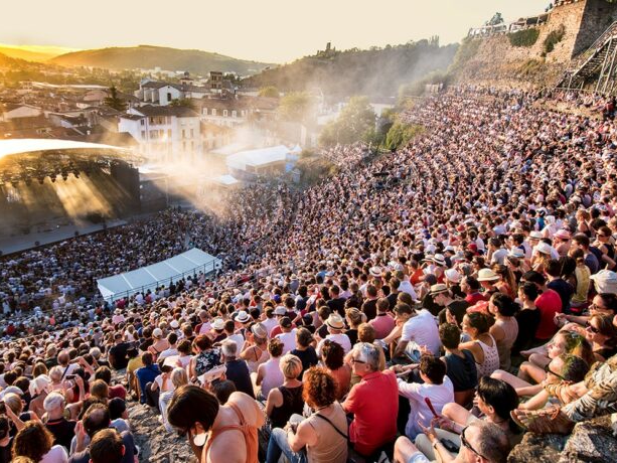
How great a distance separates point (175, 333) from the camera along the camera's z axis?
6898 mm

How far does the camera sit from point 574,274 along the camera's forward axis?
5.38 meters

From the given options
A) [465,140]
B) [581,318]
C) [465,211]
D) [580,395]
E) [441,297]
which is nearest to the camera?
[580,395]

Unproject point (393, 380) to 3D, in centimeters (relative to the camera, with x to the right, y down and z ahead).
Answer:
(69, 123, 339)

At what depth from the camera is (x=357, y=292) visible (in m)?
7.32

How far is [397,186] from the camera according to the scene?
22.9 metres

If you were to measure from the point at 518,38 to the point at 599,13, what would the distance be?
8457 millimetres

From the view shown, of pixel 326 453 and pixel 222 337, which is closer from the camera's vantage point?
pixel 326 453

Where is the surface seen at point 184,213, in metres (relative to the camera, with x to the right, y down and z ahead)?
(-9.12, -1.29, 29.31)

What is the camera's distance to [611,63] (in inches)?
837

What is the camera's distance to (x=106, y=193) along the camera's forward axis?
95.8 ft

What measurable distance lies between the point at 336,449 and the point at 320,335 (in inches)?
93.3

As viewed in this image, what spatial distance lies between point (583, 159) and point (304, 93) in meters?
53.9

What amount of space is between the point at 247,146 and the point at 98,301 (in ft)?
114

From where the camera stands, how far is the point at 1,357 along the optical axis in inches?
364

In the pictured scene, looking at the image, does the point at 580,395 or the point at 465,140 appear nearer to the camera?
the point at 580,395

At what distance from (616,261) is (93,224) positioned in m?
29.2

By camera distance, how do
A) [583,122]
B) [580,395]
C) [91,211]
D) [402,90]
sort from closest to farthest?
1. [580,395]
2. [583,122]
3. [91,211]
4. [402,90]

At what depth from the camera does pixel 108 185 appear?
95.8ft

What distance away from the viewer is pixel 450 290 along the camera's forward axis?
19.1 ft

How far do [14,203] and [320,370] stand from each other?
31730 mm

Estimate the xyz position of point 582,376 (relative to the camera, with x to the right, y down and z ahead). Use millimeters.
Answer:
(1931, 1030, 2992)

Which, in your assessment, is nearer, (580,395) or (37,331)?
(580,395)
